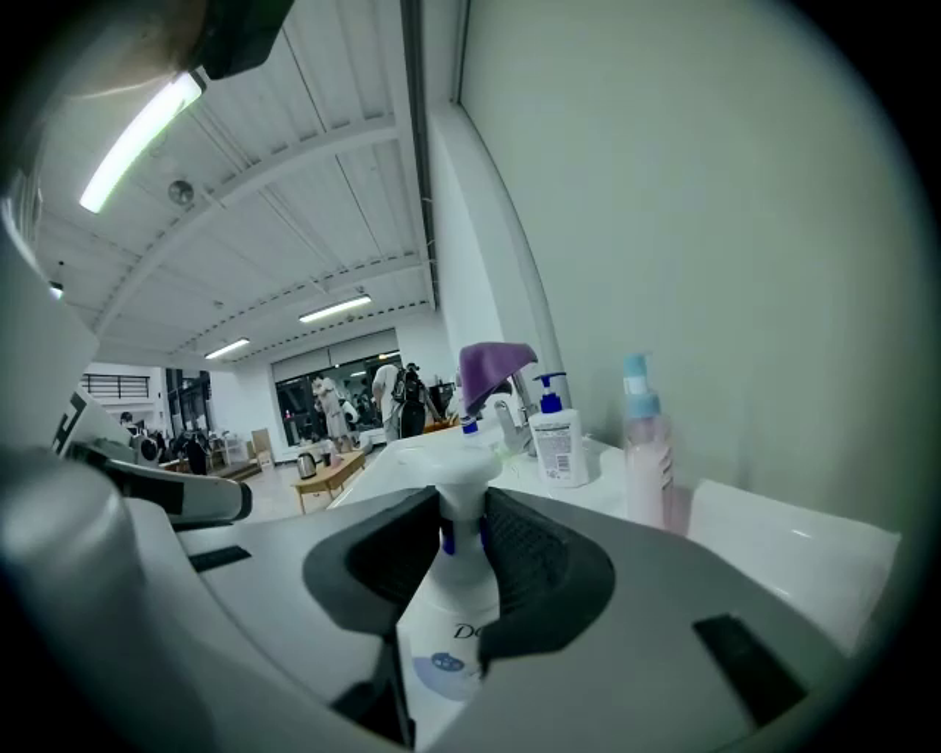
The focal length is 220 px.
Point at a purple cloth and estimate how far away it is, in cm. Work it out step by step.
Pixel: (488, 365)
Endpoints: (469, 346), (501, 383)
Size in the image = sqrt((501 - 469)^2 + (383 - 346)^2) = 49 px
Actual size: about 10.1 cm
Depth = focal length * actual size / size in the image = 220 * 10.1 / 49 = 45.3 cm
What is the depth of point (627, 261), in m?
0.372
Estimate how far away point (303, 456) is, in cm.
170.9
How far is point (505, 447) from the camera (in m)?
0.483
